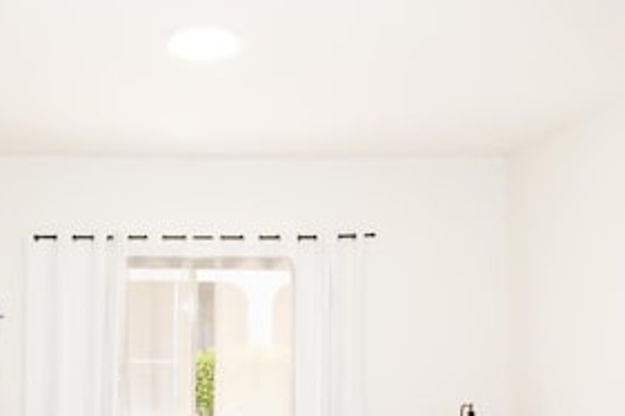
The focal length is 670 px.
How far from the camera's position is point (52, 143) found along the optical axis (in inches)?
170

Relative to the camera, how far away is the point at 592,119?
4.31m

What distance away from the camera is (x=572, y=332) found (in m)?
4.36

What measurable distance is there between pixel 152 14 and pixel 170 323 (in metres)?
2.58

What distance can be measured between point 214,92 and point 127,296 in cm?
182

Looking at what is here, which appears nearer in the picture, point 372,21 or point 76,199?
point 372,21

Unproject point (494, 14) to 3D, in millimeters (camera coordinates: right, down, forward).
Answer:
(646, -710, 2908)

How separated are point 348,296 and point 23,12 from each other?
306 centimetres

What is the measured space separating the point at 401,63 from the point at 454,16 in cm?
47

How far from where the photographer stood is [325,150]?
15.8 feet

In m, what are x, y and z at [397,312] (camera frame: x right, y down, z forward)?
(0.57, 0.76, 4.98)

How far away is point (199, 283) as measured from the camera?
4.76 m

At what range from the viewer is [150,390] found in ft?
14.9

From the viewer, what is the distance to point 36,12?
251 cm

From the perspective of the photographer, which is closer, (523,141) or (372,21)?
(372,21)

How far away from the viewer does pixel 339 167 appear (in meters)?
5.09

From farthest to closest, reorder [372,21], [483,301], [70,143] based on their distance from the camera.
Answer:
[483,301] → [70,143] → [372,21]

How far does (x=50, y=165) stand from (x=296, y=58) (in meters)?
2.36

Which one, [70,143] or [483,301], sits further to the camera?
[483,301]

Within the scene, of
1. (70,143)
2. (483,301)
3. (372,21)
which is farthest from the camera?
(483,301)

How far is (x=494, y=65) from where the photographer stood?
11.3ft

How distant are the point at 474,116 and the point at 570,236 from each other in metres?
0.94

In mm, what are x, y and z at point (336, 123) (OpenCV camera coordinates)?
(106, -480, 4198)
